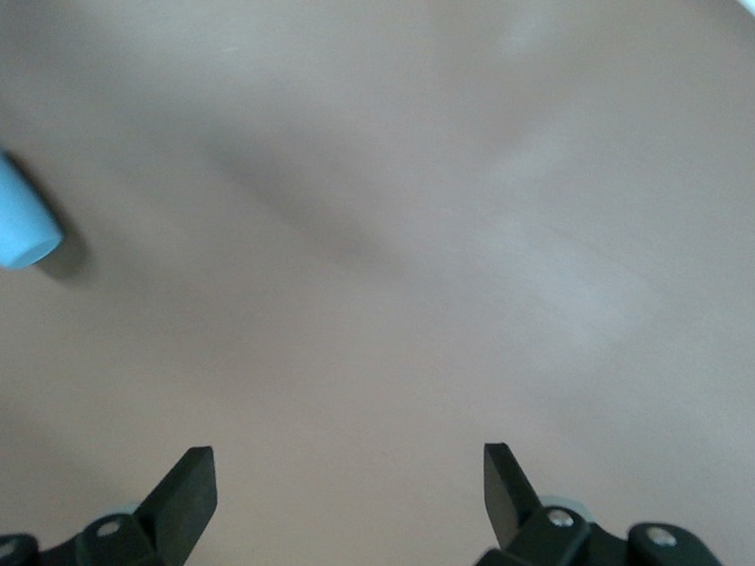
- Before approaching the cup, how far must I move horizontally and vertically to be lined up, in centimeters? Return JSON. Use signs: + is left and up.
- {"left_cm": 30.7, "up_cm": 8.0}
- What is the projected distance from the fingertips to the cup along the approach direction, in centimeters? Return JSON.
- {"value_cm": 26.3}
